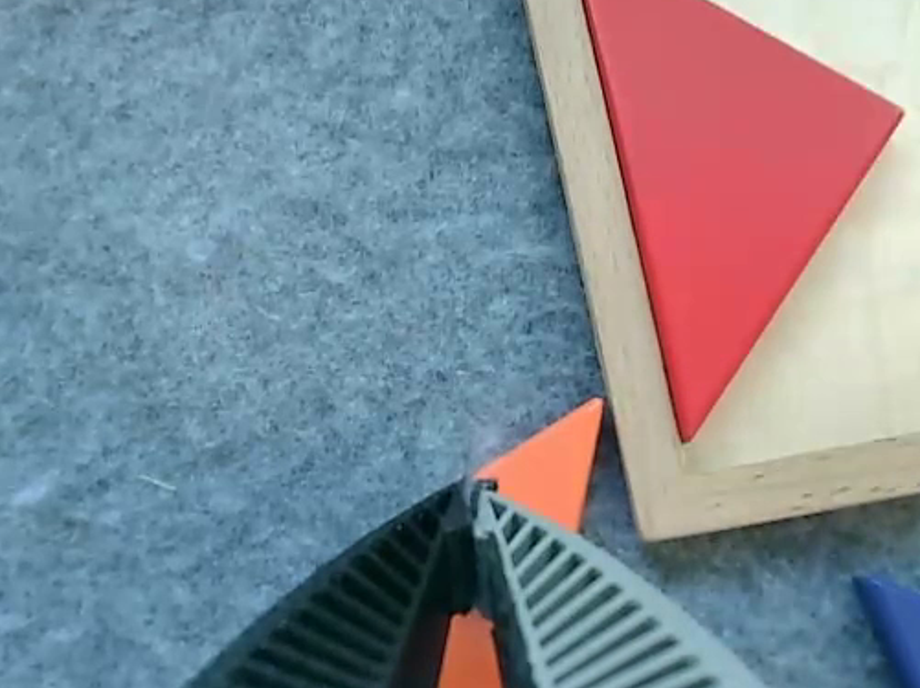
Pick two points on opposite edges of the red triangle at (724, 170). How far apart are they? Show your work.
True size ≈ 4.5 cm
Opposite edges: (626, 193), (889, 134)
Apparent size = √((889 - 626)² + (193 - 134)²) = 270 px
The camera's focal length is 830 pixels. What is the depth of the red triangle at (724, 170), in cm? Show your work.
Depth = focal length · true size / apparent size = 830 · 4.5 / 270 = 13.8 cm
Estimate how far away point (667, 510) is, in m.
0.132
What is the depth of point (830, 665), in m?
0.134
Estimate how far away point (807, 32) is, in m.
0.152
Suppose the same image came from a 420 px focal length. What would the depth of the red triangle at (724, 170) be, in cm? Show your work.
Depth = focal length · true size / apparent size = 420 · 4.5 / 270 = 7.0 cm
